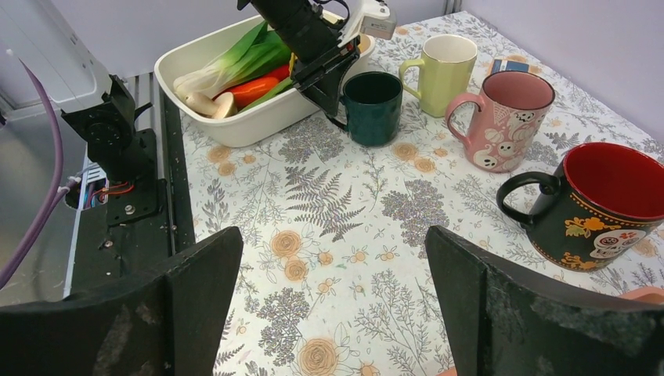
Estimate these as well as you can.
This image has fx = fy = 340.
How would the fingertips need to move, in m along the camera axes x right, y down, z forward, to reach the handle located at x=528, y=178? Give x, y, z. (0.210, -0.033, 0.214)
